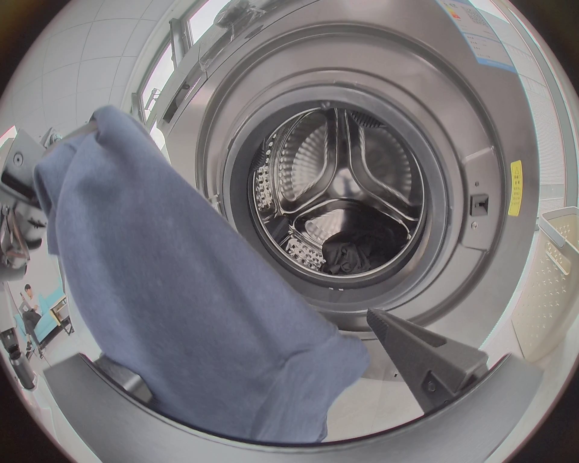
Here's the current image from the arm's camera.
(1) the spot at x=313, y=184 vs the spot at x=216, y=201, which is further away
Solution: The spot at x=313, y=184
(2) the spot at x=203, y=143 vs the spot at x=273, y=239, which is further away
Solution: The spot at x=273, y=239
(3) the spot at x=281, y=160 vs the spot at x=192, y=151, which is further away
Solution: The spot at x=281, y=160
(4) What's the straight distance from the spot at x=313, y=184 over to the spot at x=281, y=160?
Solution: 5.7 in
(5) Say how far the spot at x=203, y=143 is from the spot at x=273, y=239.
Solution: 9.4 in
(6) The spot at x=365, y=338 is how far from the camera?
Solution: 9.0 in
